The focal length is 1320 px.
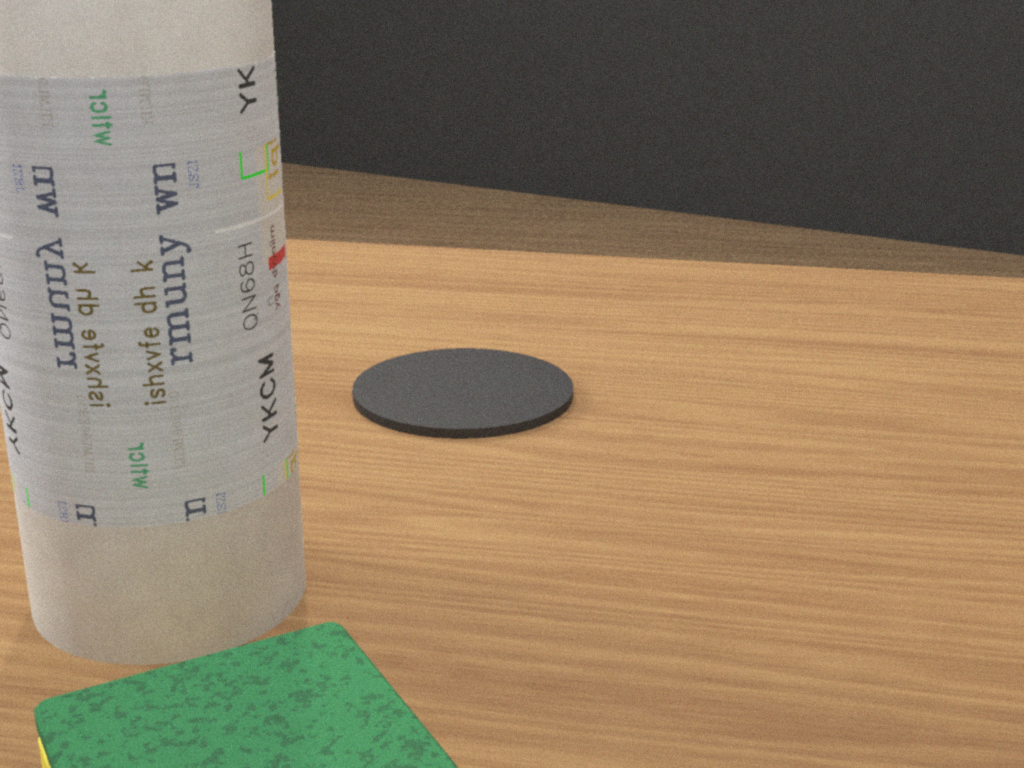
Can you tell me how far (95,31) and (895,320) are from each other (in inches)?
16.59

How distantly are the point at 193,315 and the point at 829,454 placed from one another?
247 mm

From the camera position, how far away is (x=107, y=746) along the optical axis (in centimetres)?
25.6

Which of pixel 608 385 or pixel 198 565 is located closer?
pixel 198 565

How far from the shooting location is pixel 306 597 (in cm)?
37.5

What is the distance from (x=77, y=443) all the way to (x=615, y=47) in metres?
3.44

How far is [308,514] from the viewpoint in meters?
0.42

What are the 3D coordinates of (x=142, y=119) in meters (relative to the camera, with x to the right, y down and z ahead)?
(-0.082, -0.059, 0.294)

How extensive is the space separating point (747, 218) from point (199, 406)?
337.3 cm

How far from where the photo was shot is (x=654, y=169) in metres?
3.67

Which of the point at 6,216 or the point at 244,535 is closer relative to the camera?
the point at 6,216

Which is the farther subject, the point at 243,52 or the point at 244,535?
the point at 244,535

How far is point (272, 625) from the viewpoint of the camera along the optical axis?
0.36m

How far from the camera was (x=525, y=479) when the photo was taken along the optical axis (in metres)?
0.45

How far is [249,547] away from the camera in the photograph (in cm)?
34.5

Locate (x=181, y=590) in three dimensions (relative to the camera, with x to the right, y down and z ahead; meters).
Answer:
(-0.084, 0.053, 0.337)

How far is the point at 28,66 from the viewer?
0.946 ft

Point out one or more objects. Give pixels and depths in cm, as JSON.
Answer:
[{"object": "coaster", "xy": [462, 393], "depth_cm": 51.0}]
